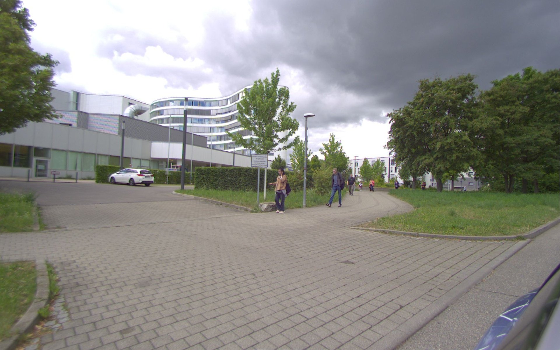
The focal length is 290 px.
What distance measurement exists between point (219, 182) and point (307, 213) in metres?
10.7

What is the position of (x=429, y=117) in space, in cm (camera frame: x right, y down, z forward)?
(1205, -408, 2278)

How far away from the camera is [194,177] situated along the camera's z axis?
67.6 ft

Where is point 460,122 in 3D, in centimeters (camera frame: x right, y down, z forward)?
(1482, -377, 2327)

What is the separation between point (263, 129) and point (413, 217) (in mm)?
8262

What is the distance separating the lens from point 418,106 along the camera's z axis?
2545cm

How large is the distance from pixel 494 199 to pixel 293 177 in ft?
36.1

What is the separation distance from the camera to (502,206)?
12298mm

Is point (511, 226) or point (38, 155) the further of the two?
point (38, 155)

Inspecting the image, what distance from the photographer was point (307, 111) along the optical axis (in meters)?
12.7

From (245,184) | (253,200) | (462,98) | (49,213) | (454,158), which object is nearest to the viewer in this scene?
(49,213)

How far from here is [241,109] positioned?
14.9 m

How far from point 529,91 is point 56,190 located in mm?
34587

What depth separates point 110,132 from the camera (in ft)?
143

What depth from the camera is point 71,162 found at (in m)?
33.8

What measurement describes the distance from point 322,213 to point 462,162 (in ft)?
57.3

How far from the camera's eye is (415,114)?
23349 mm

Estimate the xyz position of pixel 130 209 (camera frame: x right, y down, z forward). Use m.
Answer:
(-5.32, 1.34, 10.60)

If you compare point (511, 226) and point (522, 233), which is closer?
point (522, 233)

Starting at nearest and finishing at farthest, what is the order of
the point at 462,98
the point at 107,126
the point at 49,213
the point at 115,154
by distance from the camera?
1. the point at 49,213
2. the point at 462,98
3. the point at 115,154
4. the point at 107,126

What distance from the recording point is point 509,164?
24191 mm

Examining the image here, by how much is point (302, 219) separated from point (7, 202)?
9.60 meters

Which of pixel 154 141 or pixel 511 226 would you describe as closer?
pixel 511 226
